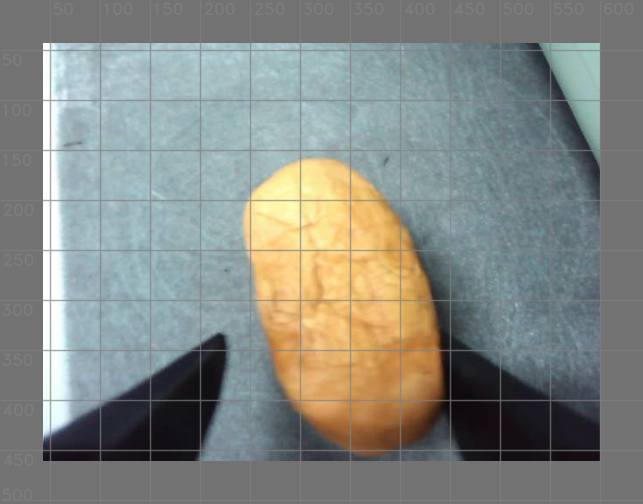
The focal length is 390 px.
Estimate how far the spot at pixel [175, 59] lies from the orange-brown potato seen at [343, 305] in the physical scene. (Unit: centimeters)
That's roughly 16.1 cm.
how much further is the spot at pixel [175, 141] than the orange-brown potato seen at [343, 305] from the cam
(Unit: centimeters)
Roughly 7.5 cm.
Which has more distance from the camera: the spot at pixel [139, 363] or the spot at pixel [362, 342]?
Farther: the spot at pixel [139, 363]
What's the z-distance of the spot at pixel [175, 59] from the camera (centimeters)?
Approximately 19.3 cm.
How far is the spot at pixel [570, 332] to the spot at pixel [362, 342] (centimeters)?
Around 9.0 cm.
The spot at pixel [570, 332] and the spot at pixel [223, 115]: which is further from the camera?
The spot at pixel [223, 115], it's more distant.
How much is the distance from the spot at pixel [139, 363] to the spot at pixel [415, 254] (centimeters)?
11.2 cm or so.
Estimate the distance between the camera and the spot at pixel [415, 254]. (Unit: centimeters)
Roughly 11.5 cm.
